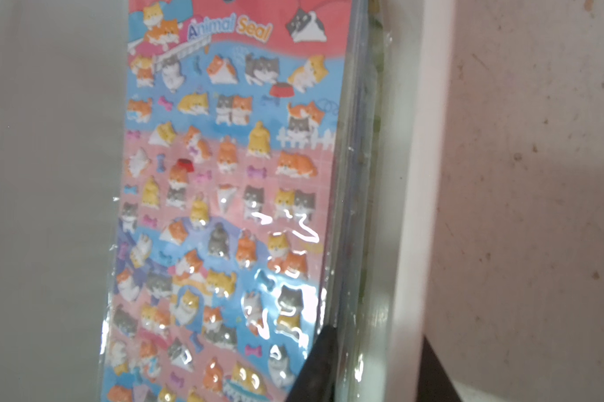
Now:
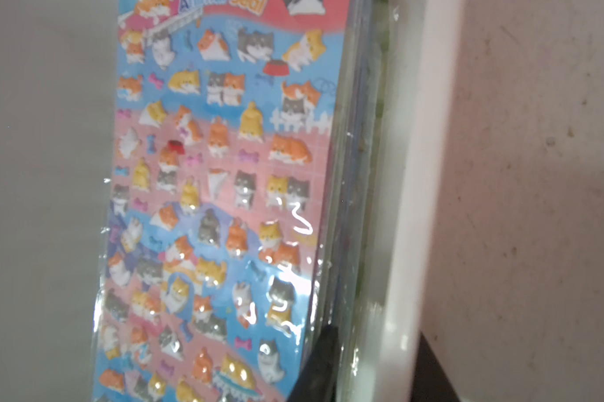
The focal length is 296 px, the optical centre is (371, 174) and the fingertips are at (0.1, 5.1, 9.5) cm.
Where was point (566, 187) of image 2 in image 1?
[533, 197]
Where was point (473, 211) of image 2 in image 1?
[450, 220]
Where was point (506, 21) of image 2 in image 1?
[477, 49]
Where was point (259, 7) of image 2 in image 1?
[264, 35]
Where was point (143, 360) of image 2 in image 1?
[152, 373]
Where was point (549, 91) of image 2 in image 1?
[515, 111]
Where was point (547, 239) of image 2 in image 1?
[517, 244]
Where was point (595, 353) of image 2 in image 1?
[561, 348]
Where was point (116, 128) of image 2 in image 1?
[125, 148]
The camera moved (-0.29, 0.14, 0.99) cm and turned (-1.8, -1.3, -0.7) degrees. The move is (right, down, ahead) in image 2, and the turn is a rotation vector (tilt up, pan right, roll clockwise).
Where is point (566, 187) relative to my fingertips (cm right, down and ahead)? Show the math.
Same point in image 1: (533, 197)
Lens distortion: small
With the camera's turn undone = (533, 197) rotated by (1.8, 1.3, 0.7) degrees = (541, 190)
Disparity in x = 541 - 566 = -25 px
Pixels from centre = 541 - 371 = 170 px
Depth = (focal length × move right - pixels from centre × move ahead) / disparity = (296 × (-0.29) - 170 × 0.99) / (-25) = (-85.84 - 168.3) / (-25) = -254.14 / (-25) = 10.2 cm
Right of the camera = (x - centre x) × depth / focal length = (566 - 371) × 10.2 / 296 = 6.7 cm
Down from the camera = (y - centre y) × depth / focal length = (187 - 174) × 10.2 / 296 = 0.4 cm
Offset = (right, down, depth) - fingertips = (6.7, 0.4, 10.2) - (0.1, 5.1, 9.5) = (6.6, -4.7, 0.7) cm
If I closed now, would that point be between the fingertips? no
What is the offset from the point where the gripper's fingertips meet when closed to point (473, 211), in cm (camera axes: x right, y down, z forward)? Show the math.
Same point in image 1: (450, 220)
Lens distortion: small
With the camera's turn undone = (450, 220) rotated by (1.8, 1.3, 0.7) degrees = (456, 212)
Disparity in x = 456 - 473 = -17 px
Pixels from centre = 456 - 371 = 85 px
Depth = (focal length × move right - pixels from centre × move ahead) / disparity = (296 × (-0.29) - 85 × 0.99) / (-17) = (-85.84 - 84.15) / (-17) = -169.99 / (-17) = 10.0 cm
Right of the camera = (x - centre x) × depth / focal length = (473 - 371) × 10.0 / 296 = 3.4 cm
Down from the camera = (y - centre y) × depth / focal length = (211 - 174) × 10.0 / 296 = 1.2 cm
Offset = (right, down, depth) - fingertips = (3.4, 1.2, 10.0) - (0.1, 5.1, 9.5) = (3.3, -3.9, 0.5) cm
If I closed now, would that point be between the fingertips? no
